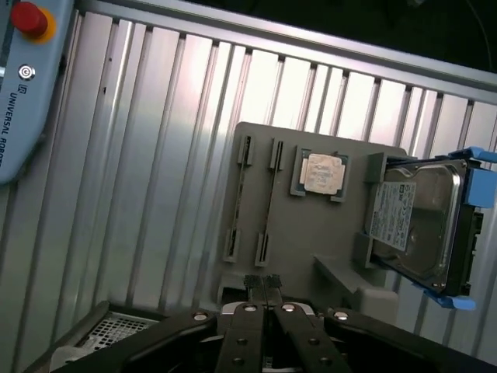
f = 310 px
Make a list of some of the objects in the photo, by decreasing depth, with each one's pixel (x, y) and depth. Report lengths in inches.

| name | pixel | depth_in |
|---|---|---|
| CPU processor chip | [321, 173] | 13.7 |
| hard disk drive | [422, 229] | 9.8 |

